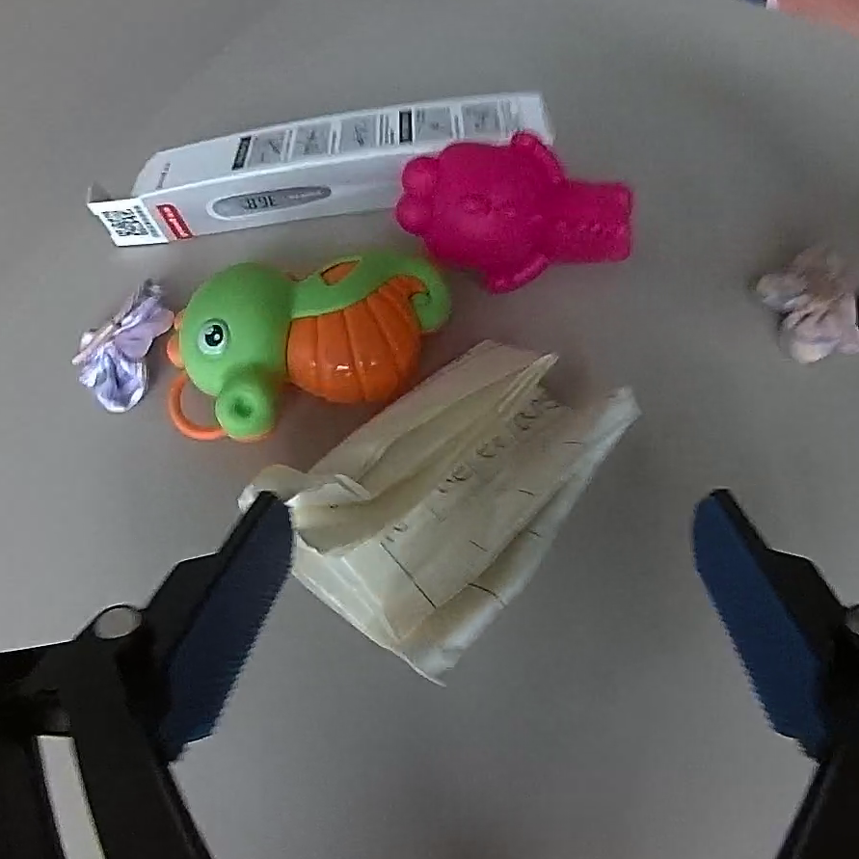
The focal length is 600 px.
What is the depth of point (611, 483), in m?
0.146
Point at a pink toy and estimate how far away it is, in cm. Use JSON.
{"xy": [514, 206], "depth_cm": 15.6}
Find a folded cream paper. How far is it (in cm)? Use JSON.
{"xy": [452, 507], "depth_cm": 12.1}
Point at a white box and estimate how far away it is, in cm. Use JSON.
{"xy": [318, 158], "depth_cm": 17.7}
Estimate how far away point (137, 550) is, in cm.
13.4
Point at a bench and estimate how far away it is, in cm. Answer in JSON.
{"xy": [686, 130], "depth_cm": 22.9}
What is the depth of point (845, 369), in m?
0.164
